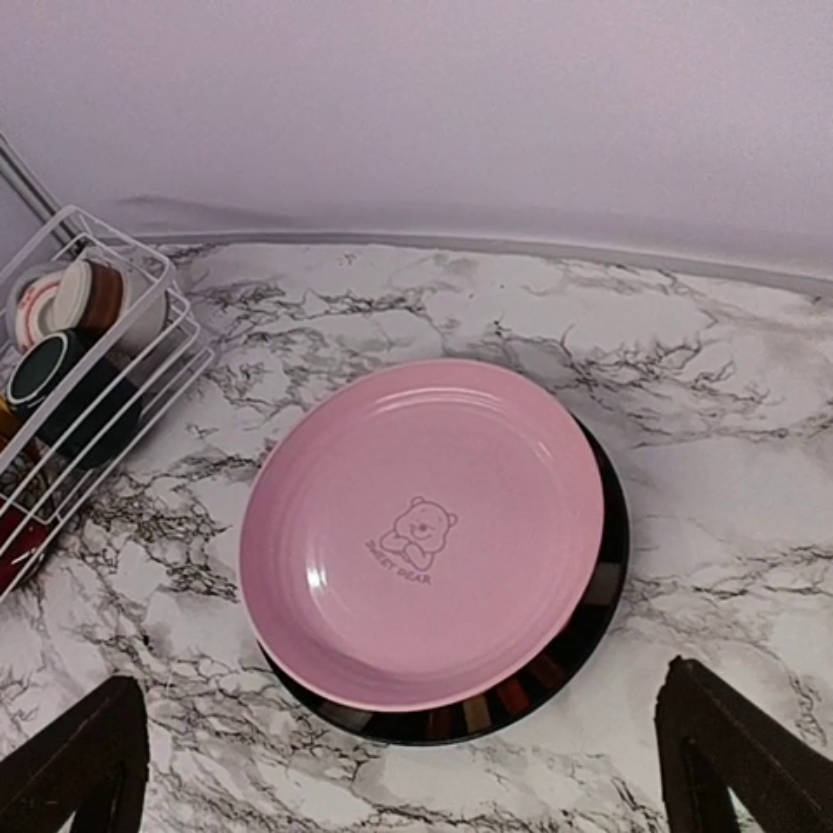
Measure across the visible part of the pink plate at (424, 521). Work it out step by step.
True size ≈ 19.5 cm
Edges: (287, 669), (555, 401)
Size in the image = √((555 − 287)² + (669 − 401)²) = 379 px
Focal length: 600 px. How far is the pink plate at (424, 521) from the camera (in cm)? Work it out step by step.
Depth = focal length × true size / size in the image = 600 × 19.5 / 379 = 30.9 cm
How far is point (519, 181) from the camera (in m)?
0.43
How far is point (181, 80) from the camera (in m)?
0.47
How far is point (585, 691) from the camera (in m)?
0.27
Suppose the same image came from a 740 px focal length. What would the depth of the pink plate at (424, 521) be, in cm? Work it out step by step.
Depth = focal length × true size / size in the image = 740 × 19.5 / 379 = 38.1 cm
